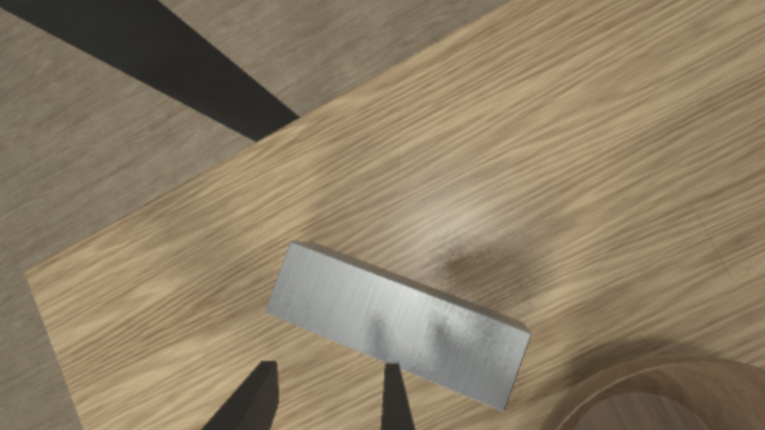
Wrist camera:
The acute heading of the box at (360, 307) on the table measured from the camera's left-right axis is 20 deg.
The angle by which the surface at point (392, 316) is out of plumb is 90 deg.
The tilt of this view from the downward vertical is 11 deg.
